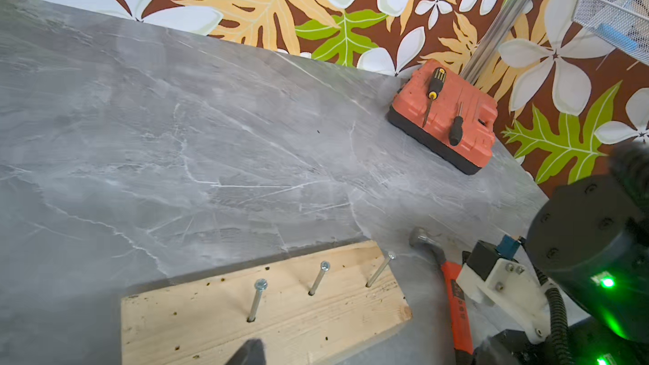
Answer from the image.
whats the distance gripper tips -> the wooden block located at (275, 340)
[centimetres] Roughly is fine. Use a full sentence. From the fingertips, the distance to the wooden block located at (275, 340) comes to 14 centimetres.
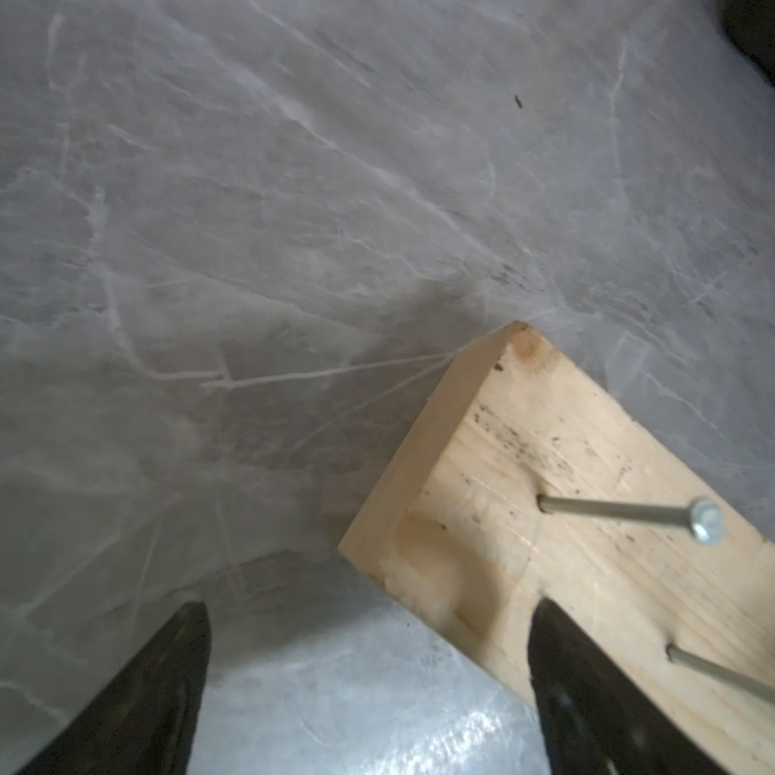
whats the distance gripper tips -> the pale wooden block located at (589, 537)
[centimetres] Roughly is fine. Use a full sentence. From the fingertips, the distance to the pale wooden block located at (589, 537) comes to 7 centimetres.
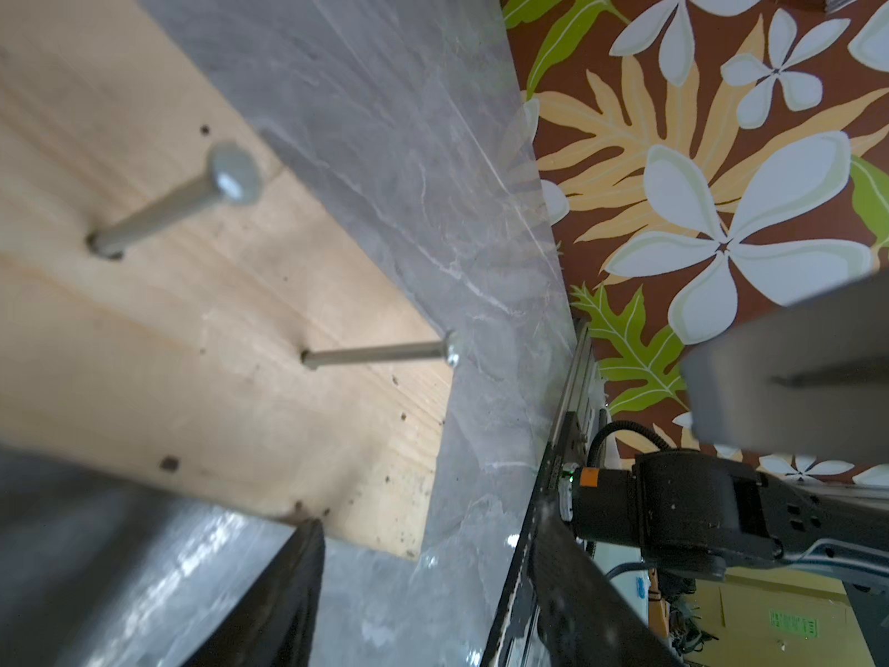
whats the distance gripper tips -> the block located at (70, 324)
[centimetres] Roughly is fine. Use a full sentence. From the fingertips, the distance to the block located at (70, 324) comes to 9 centimetres.
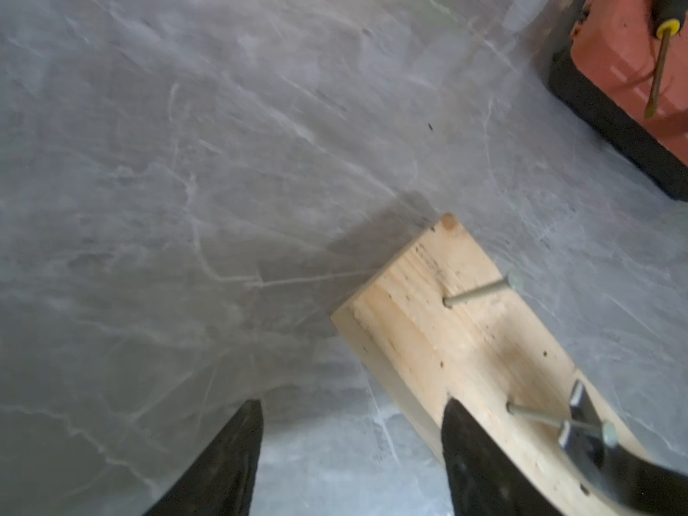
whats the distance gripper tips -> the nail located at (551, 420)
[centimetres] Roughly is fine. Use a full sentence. From the fingertips, the distance to the nail located at (551, 420) comes to 8 centimetres.
